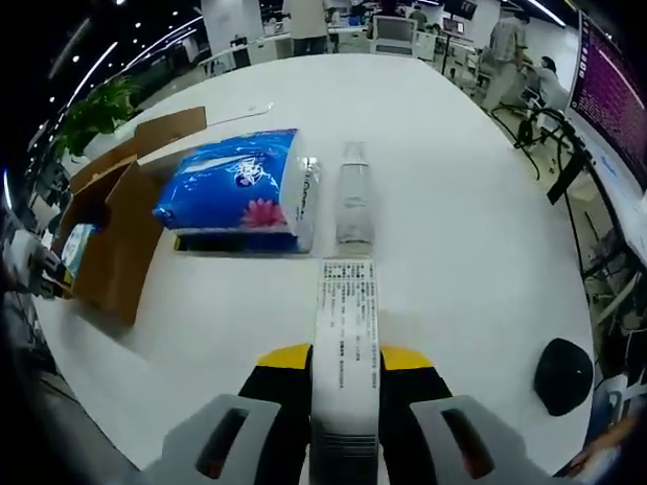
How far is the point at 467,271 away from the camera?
0.159 metres

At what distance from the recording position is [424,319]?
0.474ft

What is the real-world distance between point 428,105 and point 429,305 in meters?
0.376

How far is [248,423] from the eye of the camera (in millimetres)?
47

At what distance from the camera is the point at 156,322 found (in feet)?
0.529

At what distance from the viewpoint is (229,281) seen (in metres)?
0.177

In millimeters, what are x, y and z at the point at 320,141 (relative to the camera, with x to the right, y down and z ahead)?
(-6, -132, 267)

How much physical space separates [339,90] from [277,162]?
0.336m

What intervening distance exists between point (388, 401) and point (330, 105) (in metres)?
0.401

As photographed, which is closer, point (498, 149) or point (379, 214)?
point (379, 214)

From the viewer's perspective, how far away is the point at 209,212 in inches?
6.25

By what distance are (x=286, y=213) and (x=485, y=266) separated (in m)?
0.177

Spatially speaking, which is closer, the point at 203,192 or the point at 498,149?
the point at 203,192

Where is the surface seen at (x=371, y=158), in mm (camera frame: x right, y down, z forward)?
(55, -99, 241)

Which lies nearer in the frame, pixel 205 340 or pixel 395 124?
pixel 205 340

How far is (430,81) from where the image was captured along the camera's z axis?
420 millimetres

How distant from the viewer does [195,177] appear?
165mm

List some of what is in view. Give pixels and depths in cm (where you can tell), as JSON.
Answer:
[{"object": "long narrow white packet", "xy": [345, 306], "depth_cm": 9.6}, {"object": "table", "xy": [467, 233], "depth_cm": 17.7}, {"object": "blue tissue pack", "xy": [243, 186], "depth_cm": 15.1}, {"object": "box", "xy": [117, 238]}]
